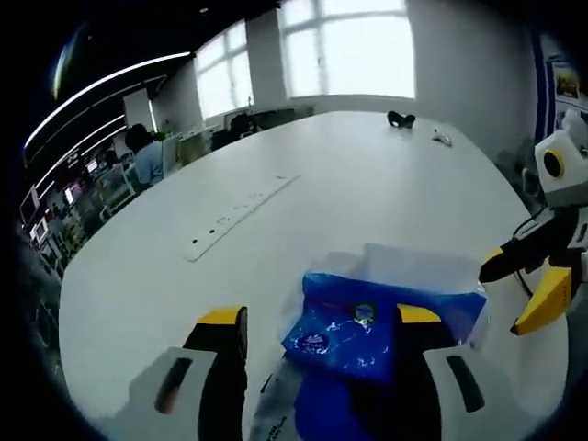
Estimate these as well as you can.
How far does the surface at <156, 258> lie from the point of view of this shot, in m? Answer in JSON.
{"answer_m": 0.243}
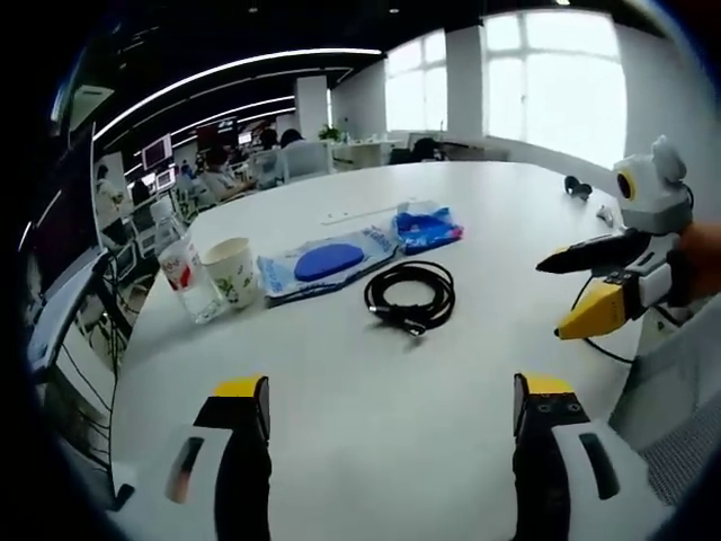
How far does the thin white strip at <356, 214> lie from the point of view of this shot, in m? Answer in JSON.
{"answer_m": 0.545}
